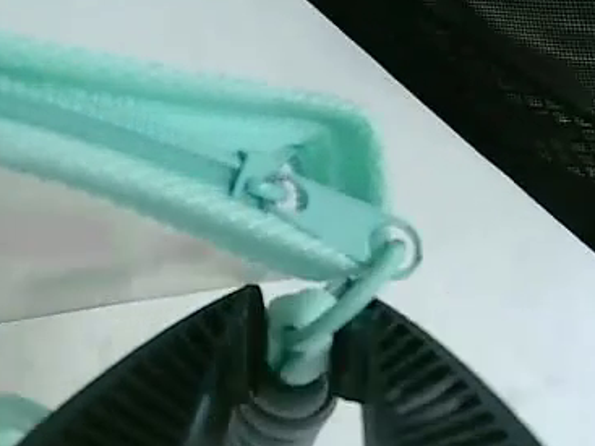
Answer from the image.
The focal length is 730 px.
What is the true 3D distance from the surface at x=281, y=352 to the surface at x=195, y=203 in mm?
41 millimeters
Is the surface at x=247, y=336 nearer the camera than the surface at x=394, y=404, or is it the reverse?
The surface at x=394, y=404
What's the distance from my viewpoint to the surface at x=182, y=7 in mm?
424 millimeters
Can you tell how far the surface at x=281, y=352 is from the camera in mm?
130 millimeters
